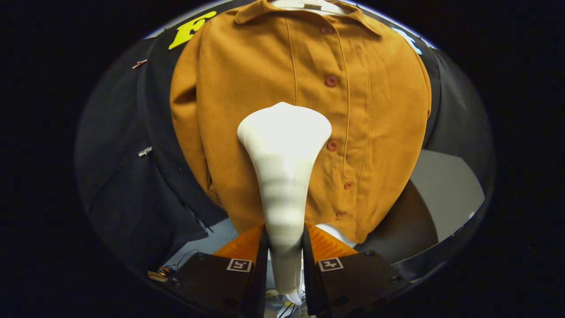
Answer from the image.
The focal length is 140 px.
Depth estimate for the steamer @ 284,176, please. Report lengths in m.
About 0.121 m.
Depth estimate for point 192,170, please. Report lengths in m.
About 0.217 m.
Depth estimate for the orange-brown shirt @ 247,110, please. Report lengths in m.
About 0.163 m.
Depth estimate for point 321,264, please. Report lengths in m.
About 0.062 m.
